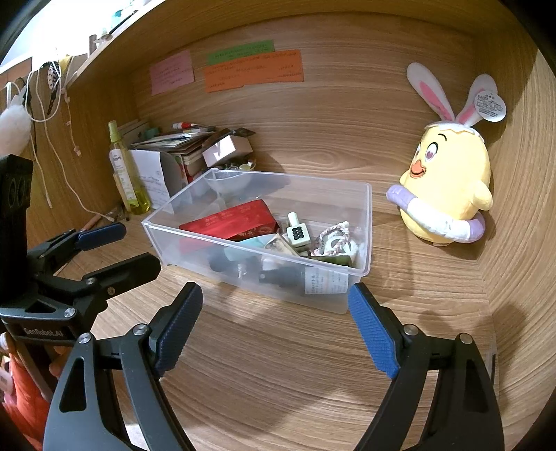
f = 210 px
the spot at pixel (289, 172) depth from viewpoint: 16.9 inches
the spot at pixel (322, 253) camera distance: 9.6 inches
camera proximity the spot at pixel (426, 128) vs the spot at pixel (415, 339): the spot at pixel (415, 339)
Euclidean the spot at pixel (209, 291)–the spot at pixel (426, 128): 14.7 inches
line length the spot at pixel (311, 252) to the spot at pixel (245, 293): 3.6 inches
